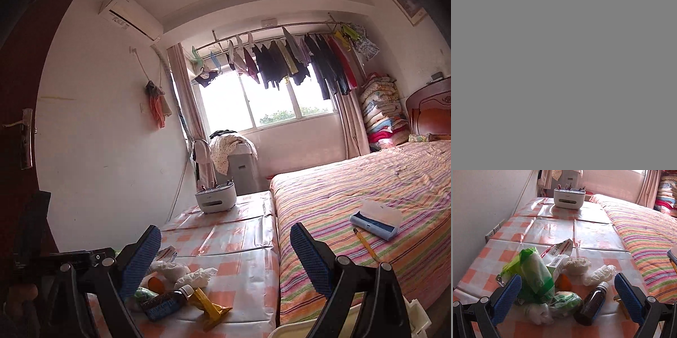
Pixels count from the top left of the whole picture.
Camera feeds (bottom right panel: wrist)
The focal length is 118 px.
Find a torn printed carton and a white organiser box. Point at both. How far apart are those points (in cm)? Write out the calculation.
Torn printed carton: pixel (557, 257), depth ≈ 28.4 cm
White organiser box: pixel (570, 197), depth ≈ 69.8 cm
Offset across the image ≈ 32.5 cm
Depth offset = 69.8 - 28.4 = 41.4 cm
Straight-line distance = sqrt(offset across the image^2 + depth offset^2) = sqrt(32.5^2 + 41.4^2) = 52.6 cm
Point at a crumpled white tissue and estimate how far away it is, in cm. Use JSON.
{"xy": [600, 275], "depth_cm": 27.6}
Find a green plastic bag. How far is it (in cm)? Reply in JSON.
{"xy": [536, 276], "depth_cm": 18.4}
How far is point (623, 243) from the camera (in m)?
0.48
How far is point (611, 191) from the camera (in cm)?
245.2
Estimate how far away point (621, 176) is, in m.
2.21
